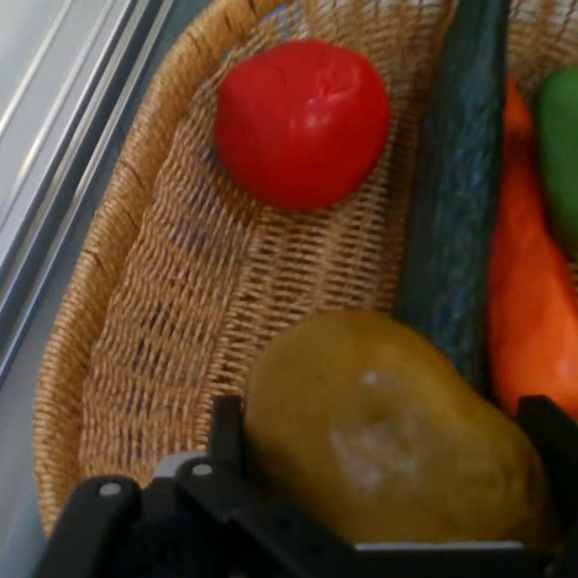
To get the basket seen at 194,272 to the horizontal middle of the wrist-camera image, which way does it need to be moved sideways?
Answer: right
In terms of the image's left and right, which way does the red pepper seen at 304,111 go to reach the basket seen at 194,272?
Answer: left
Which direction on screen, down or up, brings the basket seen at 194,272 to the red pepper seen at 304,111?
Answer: up
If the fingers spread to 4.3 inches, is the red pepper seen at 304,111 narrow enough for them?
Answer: Yes
